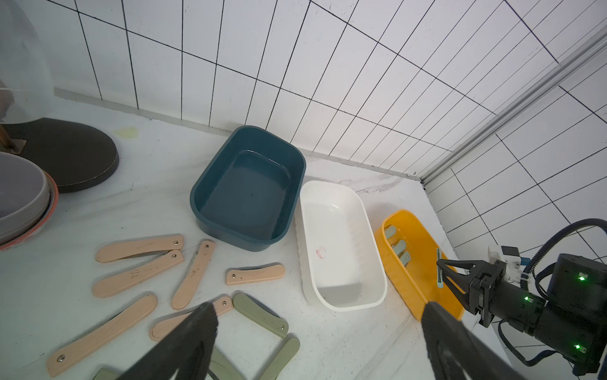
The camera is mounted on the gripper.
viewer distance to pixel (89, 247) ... 28.7 centimetres.
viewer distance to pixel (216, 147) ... 46.6 centimetres.
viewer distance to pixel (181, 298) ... 29.8 centimetres.
